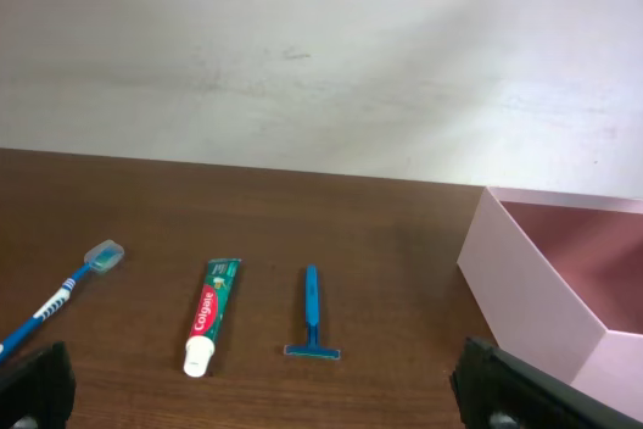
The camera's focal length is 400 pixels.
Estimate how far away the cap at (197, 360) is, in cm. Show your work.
Real size: about 2.8 cm
Edge pixels: (196, 377), (201, 336)
Apparent size = sqrt((201 - 196)^2 + (377 - 336)^2) = 41 px
Distance from the camera = focal length * real size / apparent size = 400 * 2.8 / 41 = 27.3 cm
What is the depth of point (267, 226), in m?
0.479
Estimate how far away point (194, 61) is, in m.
0.558
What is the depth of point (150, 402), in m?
0.268
